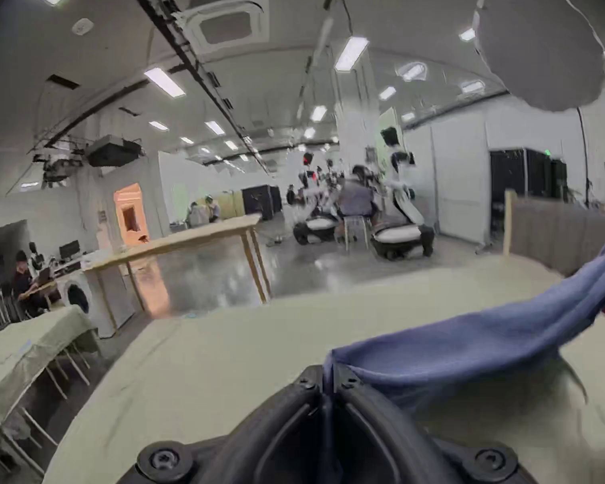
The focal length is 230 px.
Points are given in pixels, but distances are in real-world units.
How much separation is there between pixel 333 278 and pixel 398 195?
119.0 centimetres

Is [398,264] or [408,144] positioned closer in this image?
[398,264]

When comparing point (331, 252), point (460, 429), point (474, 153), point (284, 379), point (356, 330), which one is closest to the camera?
point (460, 429)

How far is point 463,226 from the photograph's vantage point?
2586 millimetres

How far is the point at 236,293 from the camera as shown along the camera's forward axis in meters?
2.380

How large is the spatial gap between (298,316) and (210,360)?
1.162 feet

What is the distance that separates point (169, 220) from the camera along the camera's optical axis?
6083 mm

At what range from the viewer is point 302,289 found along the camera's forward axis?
7.050 feet

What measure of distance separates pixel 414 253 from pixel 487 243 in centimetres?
103.1

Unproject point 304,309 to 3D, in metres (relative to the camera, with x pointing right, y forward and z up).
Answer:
(0.004, 0.859, -0.262)

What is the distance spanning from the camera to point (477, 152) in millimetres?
2083

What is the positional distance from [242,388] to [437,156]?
11.673 ft

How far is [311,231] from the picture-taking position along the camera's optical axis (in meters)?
3.702

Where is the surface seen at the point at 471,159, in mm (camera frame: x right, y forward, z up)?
(2061, 2211, 1106)

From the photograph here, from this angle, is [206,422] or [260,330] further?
[260,330]

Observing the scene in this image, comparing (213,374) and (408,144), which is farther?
(408,144)

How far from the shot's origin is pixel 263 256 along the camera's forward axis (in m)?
3.684

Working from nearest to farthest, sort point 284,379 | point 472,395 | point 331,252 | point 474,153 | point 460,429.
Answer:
point 460,429 < point 472,395 < point 284,379 < point 474,153 < point 331,252

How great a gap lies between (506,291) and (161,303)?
3206 millimetres

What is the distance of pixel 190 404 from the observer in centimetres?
43.4

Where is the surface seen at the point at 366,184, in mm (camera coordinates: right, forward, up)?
(807, 2821, 763)

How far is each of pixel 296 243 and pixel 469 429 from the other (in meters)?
3.818

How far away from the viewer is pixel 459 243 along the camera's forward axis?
2.619 metres
